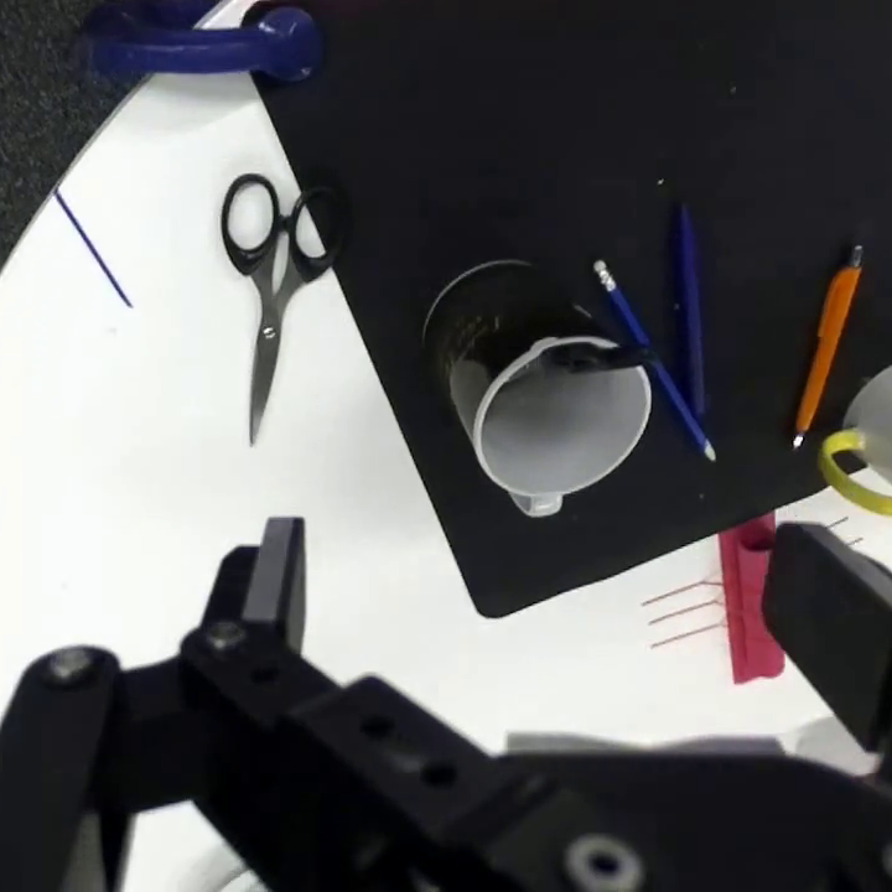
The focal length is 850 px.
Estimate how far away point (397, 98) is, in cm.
40.2
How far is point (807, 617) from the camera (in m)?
0.146
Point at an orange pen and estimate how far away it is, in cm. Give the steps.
Location: (844, 283)
Edges: (792, 442), (856, 245)
Size in the image = √((856 − 792)² + (442 − 245)²) = 207 px
Physical size ≈ 13.4 cm
Depth = focal length × physical size ÷ size in the image = 850 × 13.4 ÷ 207 = 55.0 cm
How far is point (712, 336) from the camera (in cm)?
51.4
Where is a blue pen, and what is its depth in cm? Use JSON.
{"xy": [602, 270], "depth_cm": 47.0}
